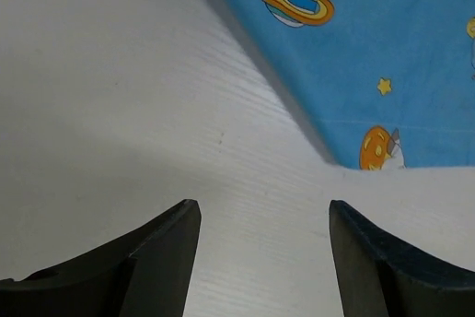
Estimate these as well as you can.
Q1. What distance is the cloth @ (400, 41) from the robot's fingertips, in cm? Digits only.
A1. 15.7

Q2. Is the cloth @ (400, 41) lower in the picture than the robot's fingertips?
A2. no

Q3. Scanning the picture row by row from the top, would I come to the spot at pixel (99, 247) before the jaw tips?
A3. no

